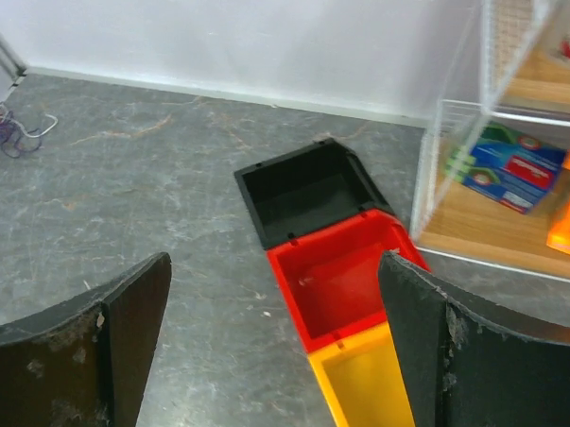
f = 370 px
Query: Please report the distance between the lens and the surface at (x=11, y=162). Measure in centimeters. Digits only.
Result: 61.0
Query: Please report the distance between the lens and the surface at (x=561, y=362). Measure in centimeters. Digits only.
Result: 5.6
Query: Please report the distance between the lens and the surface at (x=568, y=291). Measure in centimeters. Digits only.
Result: 45.3
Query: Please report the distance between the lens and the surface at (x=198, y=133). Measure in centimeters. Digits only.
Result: 61.7
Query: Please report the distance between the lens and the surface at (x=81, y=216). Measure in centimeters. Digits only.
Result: 54.7
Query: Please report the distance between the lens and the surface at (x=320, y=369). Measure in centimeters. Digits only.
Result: 35.1
